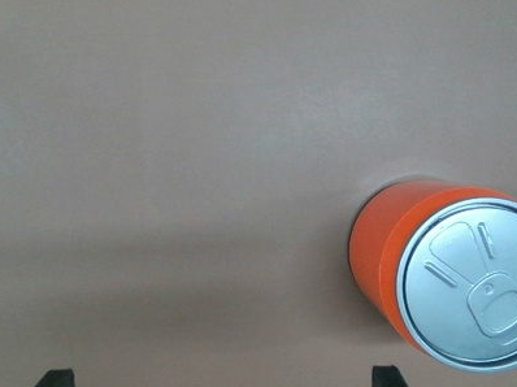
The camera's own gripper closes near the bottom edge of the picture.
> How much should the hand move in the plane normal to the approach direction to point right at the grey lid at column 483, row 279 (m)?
0.225 right, 0.058 down
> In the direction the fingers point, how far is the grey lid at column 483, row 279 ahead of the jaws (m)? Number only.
0.297
